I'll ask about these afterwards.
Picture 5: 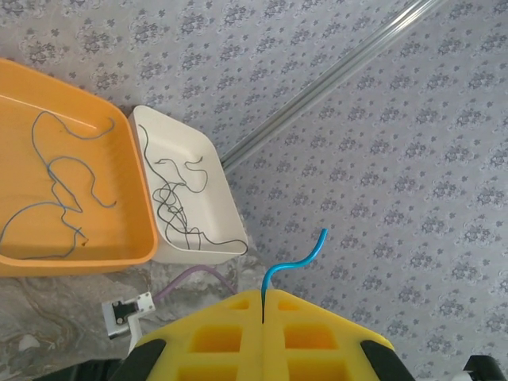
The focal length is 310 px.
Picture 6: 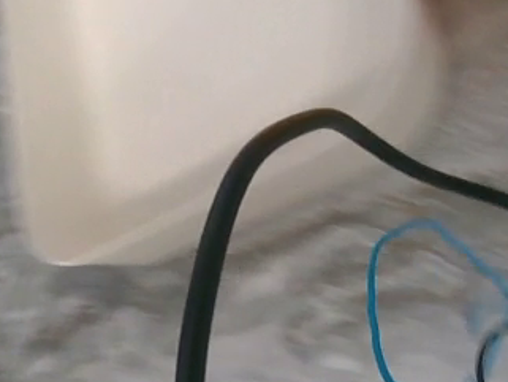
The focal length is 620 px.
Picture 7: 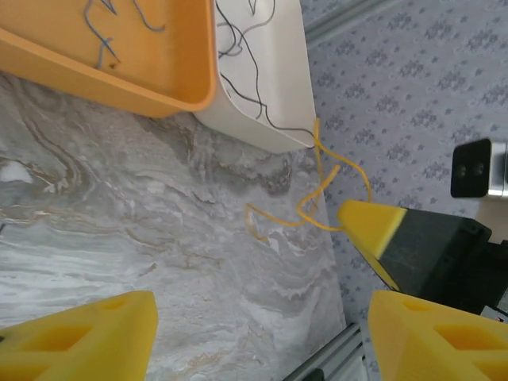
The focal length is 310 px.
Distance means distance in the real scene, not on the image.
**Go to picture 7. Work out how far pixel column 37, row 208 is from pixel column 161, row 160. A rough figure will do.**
It comes to 0.14 m.

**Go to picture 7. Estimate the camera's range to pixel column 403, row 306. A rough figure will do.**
Around 0.08 m.

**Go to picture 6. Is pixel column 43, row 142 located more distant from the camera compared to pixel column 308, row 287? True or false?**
true

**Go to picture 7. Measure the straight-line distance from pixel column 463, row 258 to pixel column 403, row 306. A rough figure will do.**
I get 0.14 m.

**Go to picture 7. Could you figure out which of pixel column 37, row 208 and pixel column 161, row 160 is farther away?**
That would be pixel column 161, row 160.

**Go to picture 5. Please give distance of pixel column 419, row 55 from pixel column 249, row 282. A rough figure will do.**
I get 0.71 m.

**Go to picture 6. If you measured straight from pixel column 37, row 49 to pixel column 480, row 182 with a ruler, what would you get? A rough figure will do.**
My estimate is 0.31 m.

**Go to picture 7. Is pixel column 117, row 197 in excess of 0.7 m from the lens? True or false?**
false

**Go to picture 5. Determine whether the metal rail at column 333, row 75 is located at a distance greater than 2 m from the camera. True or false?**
false

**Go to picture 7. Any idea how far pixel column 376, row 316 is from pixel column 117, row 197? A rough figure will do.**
It's about 0.29 m.

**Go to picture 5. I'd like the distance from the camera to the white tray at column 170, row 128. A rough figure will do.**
Estimated at 0.78 m.

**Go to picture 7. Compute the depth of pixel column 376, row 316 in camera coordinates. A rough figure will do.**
It's 0.09 m away.

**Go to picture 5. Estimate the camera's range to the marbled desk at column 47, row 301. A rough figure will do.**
Depth: 0.41 m.

